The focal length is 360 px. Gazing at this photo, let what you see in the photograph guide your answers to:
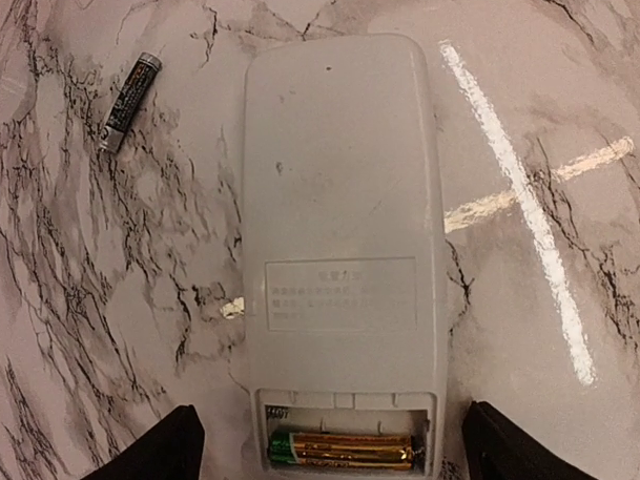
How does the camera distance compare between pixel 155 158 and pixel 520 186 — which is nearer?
pixel 520 186

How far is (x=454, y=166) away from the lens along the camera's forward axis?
99mm

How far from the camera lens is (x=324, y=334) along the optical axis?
3.44 inches

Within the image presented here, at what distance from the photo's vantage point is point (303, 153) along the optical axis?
0.091m

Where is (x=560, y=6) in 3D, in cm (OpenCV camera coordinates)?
(9.0, -8.8, 9.2)

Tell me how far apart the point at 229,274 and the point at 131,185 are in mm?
55

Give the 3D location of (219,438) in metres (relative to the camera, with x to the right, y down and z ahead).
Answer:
(-0.037, 0.071, 0.110)

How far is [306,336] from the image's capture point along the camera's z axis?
0.089 metres

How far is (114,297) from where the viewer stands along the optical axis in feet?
0.403

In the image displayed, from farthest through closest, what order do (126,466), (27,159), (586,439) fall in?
(27,159)
(586,439)
(126,466)

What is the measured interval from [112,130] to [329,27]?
9.0 centimetres

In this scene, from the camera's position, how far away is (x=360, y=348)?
8.5 cm

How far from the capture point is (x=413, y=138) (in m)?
0.085

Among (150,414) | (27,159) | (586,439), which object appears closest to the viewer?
(586,439)

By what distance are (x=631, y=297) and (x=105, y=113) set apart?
214mm

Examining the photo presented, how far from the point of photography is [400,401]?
8.3cm

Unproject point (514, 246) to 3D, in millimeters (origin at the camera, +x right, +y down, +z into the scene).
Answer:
(57, 2, 94)

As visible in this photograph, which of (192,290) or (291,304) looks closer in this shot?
(291,304)

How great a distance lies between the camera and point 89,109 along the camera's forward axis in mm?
133

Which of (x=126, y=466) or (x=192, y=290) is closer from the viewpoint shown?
(x=126, y=466)

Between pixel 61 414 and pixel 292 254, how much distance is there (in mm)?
152

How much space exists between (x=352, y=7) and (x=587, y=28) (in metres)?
0.090

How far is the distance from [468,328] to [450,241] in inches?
1.03
